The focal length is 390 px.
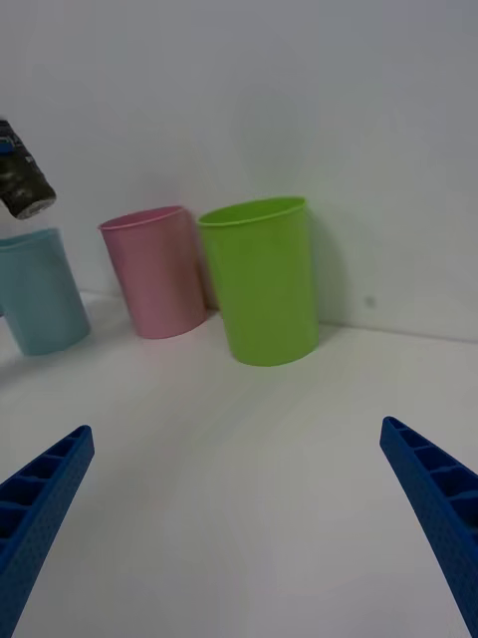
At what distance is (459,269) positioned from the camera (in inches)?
19.01

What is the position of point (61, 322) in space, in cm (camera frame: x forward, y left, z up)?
(77.0, 34.3, -0.1)

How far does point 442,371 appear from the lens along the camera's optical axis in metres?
0.48

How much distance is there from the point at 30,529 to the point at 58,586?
0.32 metres

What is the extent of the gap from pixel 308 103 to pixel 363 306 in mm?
294

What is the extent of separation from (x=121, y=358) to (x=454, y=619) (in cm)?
57.4

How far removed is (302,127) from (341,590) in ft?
1.69

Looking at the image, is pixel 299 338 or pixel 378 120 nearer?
pixel 378 120

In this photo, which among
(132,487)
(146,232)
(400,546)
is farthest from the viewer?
(146,232)

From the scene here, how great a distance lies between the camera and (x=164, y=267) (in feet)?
2.19

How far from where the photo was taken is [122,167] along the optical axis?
75.1 cm

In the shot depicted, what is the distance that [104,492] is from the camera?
0.43 metres

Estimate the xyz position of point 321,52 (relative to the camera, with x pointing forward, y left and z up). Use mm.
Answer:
(458, -102, 319)

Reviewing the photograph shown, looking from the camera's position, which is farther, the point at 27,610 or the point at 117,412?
the point at 117,412

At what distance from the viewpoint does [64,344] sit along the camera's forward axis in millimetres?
786

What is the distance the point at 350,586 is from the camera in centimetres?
29.5

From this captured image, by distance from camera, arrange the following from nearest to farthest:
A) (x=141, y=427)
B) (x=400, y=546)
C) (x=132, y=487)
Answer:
1. (x=400, y=546)
2. (x=132, y=487)
3. (x=141, y=427)

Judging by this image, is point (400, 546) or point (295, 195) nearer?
point (400, 546)

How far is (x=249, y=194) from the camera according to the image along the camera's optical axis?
0.62 meters

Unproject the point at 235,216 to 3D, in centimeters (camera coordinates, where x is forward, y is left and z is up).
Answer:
(61.5, -0.1, 16.5)

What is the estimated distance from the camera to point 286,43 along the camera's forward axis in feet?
1.56

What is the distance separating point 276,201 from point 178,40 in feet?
0.89

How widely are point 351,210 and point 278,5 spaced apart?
25.9cm
